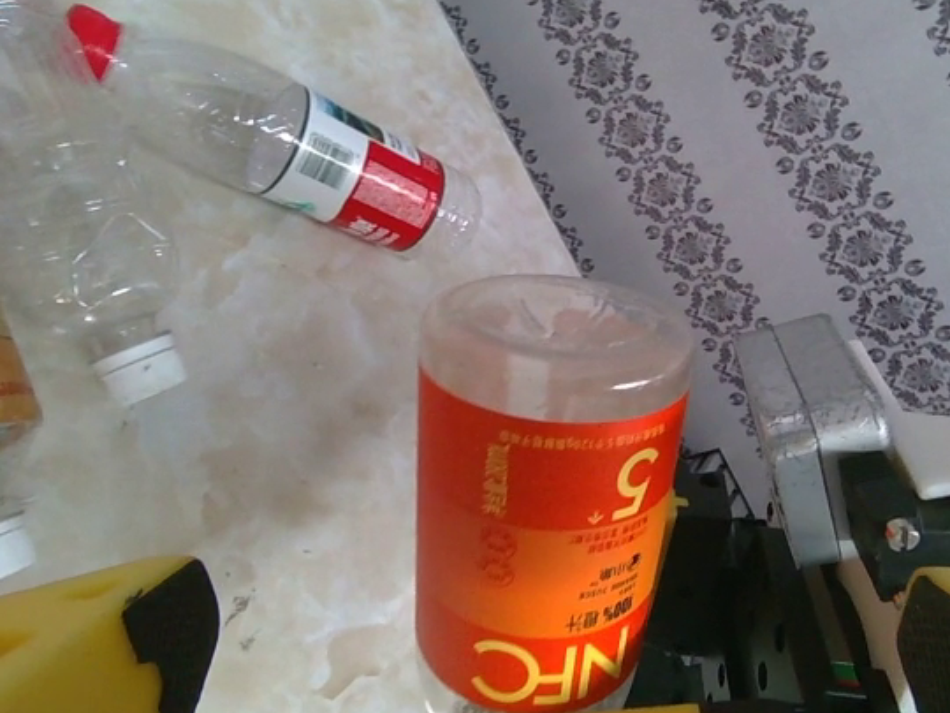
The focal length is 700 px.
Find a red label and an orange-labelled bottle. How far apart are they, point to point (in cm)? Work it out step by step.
Red label: at (389, 210), depth ≈ 39.0 cm
Orange-labelled bottle: at (553, 377), depth ≈ 12.5 cm
Gap in the image plane ≈ 12.2 cm
Depth gap = 39.0 - 12.5 = 26.5 cm
Total distance = √(gap in the image plane² + depth gap²) = √(12.2² + 26.5²) = 29.2 cm
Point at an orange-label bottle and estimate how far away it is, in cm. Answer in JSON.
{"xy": [540, 514], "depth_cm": 12.9}
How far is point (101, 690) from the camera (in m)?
0.073
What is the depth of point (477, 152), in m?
0.556
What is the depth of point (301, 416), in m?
0.362
